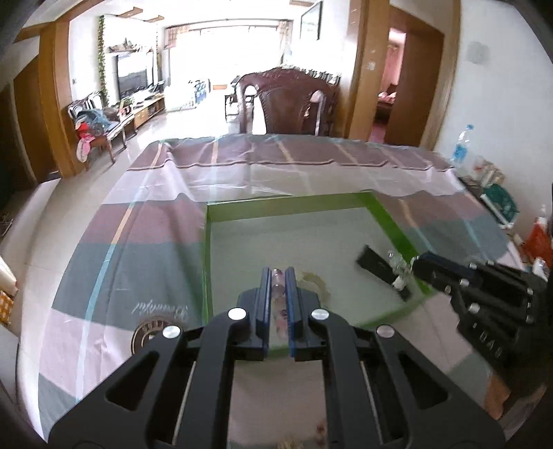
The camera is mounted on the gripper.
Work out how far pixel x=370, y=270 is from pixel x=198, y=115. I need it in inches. Roughly 162.3 inches.
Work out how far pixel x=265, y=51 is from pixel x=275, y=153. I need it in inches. Roughly 211.7 inches.
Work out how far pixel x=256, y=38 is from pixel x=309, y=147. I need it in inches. Roughly 211.9 inches.
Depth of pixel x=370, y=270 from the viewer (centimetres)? That's 29.2 centimetres.
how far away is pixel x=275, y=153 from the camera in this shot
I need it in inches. 23.1 inches.
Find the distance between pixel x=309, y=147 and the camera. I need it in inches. Depth: 25.1 inches.
